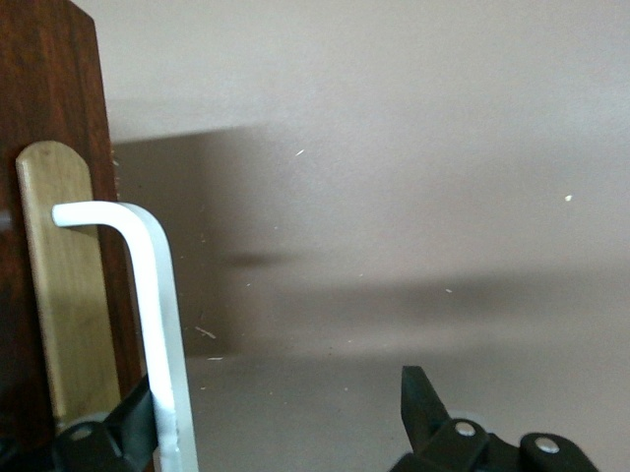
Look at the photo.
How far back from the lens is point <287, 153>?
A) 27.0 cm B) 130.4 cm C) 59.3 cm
A)
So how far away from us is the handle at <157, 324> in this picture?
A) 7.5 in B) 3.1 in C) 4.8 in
C)
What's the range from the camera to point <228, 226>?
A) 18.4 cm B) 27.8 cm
B)
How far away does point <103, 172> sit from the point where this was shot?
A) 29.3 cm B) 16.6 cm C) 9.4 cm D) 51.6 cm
B)
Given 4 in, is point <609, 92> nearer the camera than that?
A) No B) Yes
A)
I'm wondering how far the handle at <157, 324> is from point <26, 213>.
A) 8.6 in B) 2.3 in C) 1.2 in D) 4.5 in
B)
